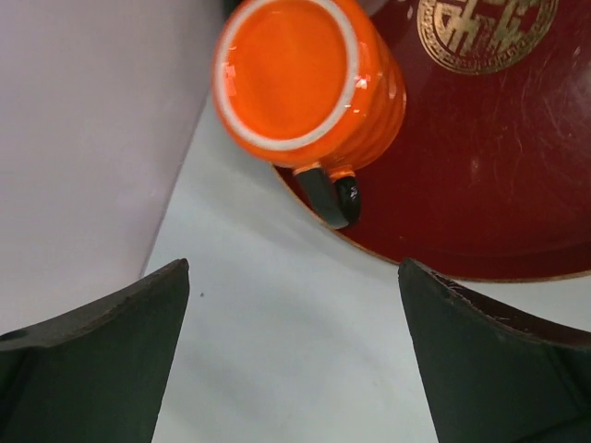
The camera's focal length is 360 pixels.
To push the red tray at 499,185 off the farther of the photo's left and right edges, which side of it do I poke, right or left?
right
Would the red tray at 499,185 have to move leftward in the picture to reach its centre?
yes
